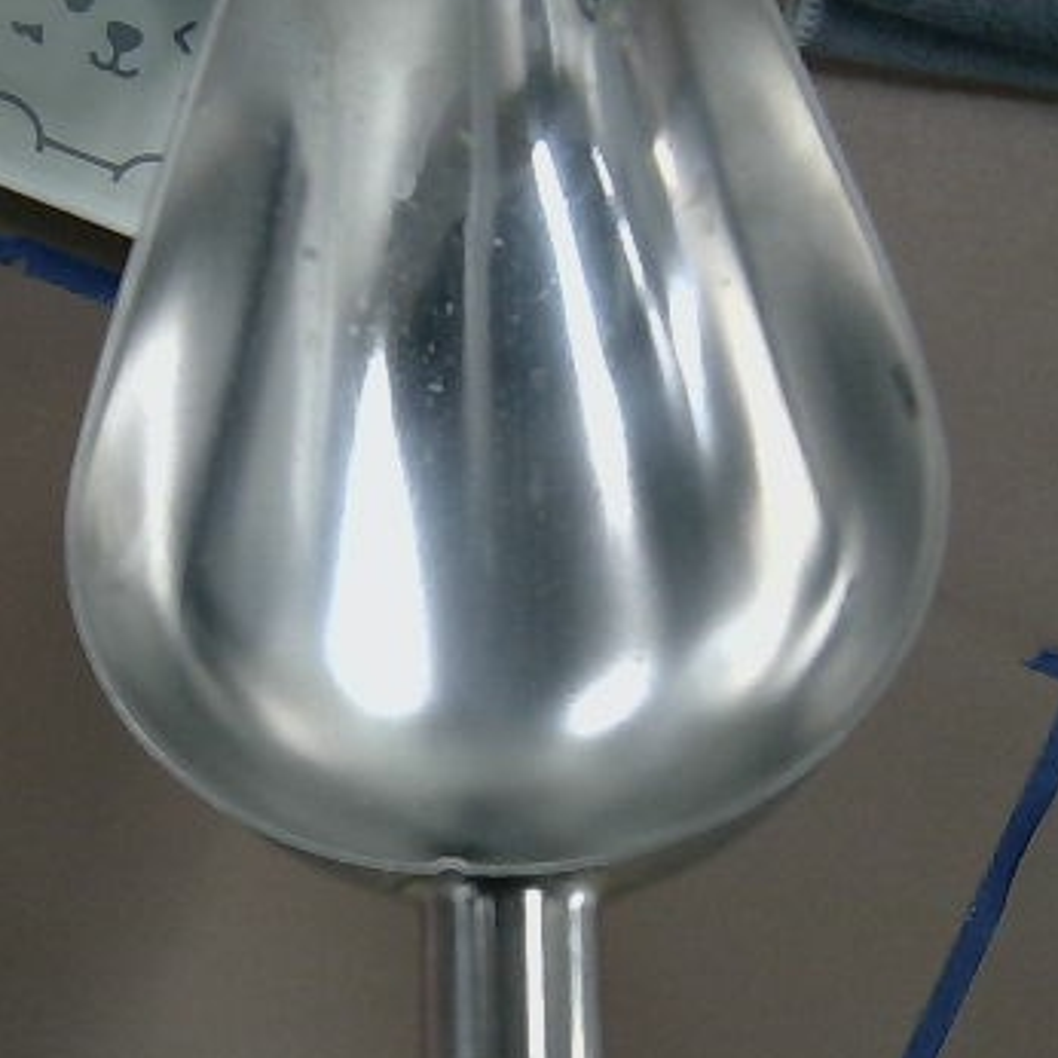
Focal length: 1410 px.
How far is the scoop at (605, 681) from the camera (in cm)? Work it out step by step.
Physical size: about 8.4 cm
Endpoints: (99, 681), (885, 681)
Apparent size = 885 - 99 = 786 px
Distance from the camera = focal length * physical size / apparent size = 1410 * 8.4 / 786 = 15.1 cm
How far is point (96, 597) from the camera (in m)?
0.156
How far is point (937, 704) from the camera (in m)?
0.413
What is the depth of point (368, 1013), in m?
0.426
